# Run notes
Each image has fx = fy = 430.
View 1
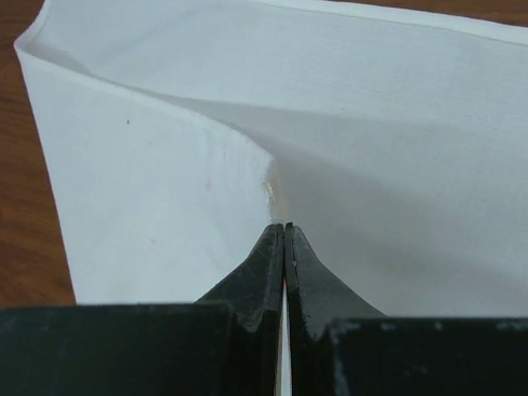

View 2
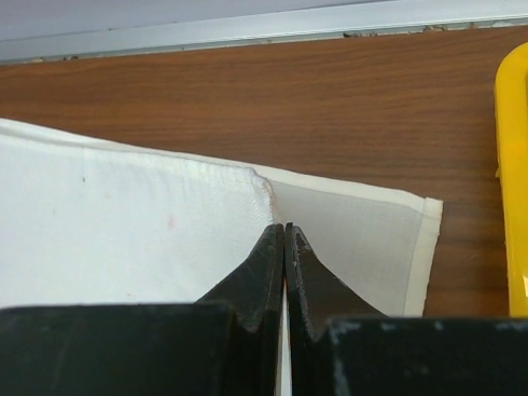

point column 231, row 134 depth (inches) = 11.9
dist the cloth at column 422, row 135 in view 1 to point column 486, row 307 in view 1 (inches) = 3.8
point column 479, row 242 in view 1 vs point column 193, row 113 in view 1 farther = point column 193, row 113 in view 1
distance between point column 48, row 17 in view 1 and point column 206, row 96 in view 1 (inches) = 8.2
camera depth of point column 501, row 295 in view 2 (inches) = 8.6
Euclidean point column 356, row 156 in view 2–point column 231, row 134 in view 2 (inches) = 3.6
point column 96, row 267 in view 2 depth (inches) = 12.8
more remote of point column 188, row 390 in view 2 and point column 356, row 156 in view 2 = point column 356, row 156 in view 2
